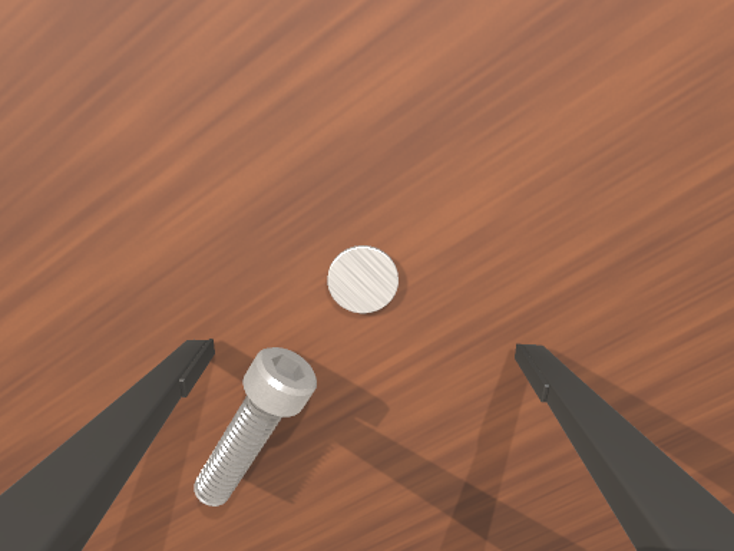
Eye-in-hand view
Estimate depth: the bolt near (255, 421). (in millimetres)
117 mm
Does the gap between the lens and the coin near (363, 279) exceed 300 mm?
No
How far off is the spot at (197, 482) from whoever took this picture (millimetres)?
129 mm
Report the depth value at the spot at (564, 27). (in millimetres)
97 mm
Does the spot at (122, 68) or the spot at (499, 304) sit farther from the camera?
The spot at (499, 304)
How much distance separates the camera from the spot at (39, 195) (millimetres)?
109 mm
